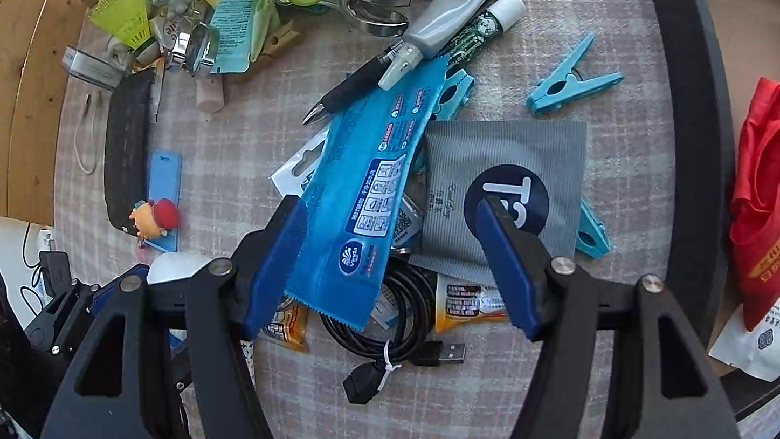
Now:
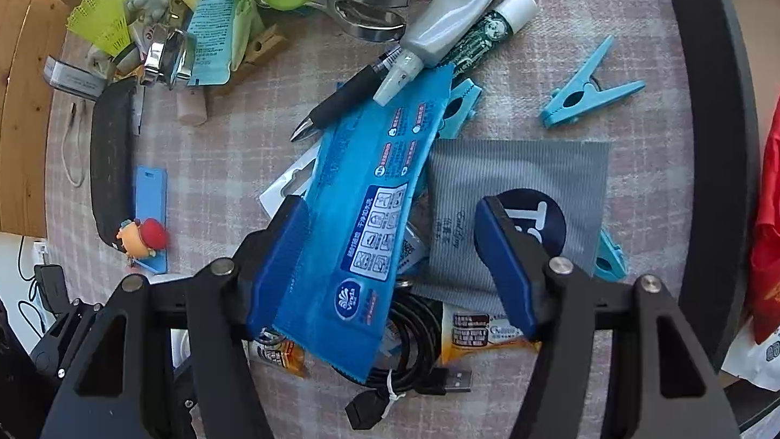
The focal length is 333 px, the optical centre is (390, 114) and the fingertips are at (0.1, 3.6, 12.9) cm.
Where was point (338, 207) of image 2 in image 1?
[344, 180]
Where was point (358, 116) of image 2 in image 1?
[365, 100]
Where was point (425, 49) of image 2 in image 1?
[424, 43]
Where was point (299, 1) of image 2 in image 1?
out of view
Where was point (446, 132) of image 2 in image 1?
[441, 115]
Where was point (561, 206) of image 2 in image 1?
[544, 181]
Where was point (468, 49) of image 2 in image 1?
[463, 44]
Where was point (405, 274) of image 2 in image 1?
[403, 245]
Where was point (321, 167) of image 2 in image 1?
[330, 146]
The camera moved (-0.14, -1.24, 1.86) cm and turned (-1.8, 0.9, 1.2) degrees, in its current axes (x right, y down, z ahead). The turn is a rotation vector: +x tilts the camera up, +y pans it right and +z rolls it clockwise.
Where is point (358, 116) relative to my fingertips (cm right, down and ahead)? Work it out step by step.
In image 1: (365, 100)
Lens distortion: small
Corrected for the turn = (365, 100) rotated by (1.8, -0.9, -1.2) degrees = (359, 90)
Disparity in y = 90 - 116 = -26 px
Pixels from centre = 90 - 114 = -24 px
Depth = (focal length * move down - pixels from centre * move ahead) / disparity = (333 * (-1.24) - (-24) * 1.86) / (-26) = (-412.92 - (-44.64)) / (-26) = -368.28 / (-26) = 14.2 cm
Right of the camera = (x - centre x) * depth / focal length = (358 - 390) * 14.2 / 333 = -1.4 cm
Down from the camera = (y - centre y) * depth / focal length = (116 - 114) * 14.2 / 333 = 0.1 cm
Offset = (right, down, depth) - fingertips = (-1.4, 0.1, 14.2) - (0.1, 3.6, 12.9) = (-1.5, -3.5, 1.3) cm
Is that point where the fingertips would close? no
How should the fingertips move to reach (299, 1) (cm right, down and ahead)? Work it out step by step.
In image 1: out of view, so can't triangulate
Estimated depth: about 12.9 cm
Right of the camera: about -3.8 cm
Down from the camera: about -4.7 cm
Offset = (right, down, depth) - fingertips = (-3.8, -4.7, 12.9) - (0.1, 3.6, 12.9) = (-3.9, -8.3, 0.0) cm
Is that point where the fingertips would close? no
